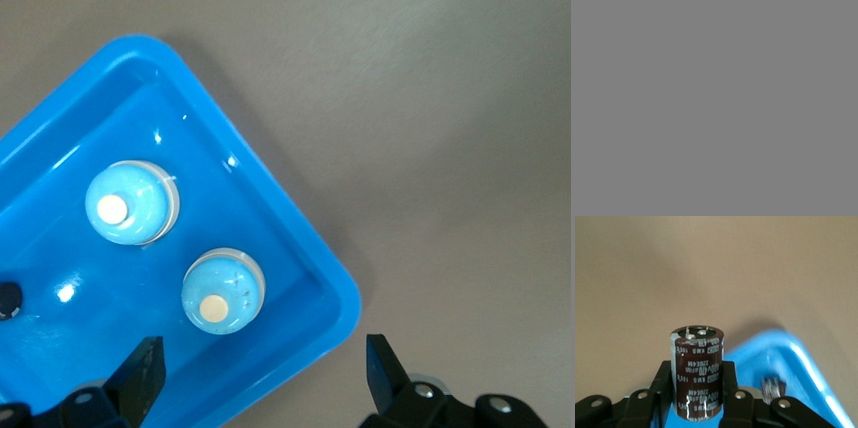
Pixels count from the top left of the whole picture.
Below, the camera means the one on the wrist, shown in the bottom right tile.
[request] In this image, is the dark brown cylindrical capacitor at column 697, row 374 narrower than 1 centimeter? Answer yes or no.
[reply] no
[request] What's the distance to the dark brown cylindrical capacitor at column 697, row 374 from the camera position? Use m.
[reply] Measured from the camera, the dark brown cylindrical capacitor at column 697, row 374 is 0.134 meters away.
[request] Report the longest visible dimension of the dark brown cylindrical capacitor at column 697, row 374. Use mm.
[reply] Tip to tip, the dark brown cylindrical capacitor at column 697, row 374 measures about 52 millimeters.
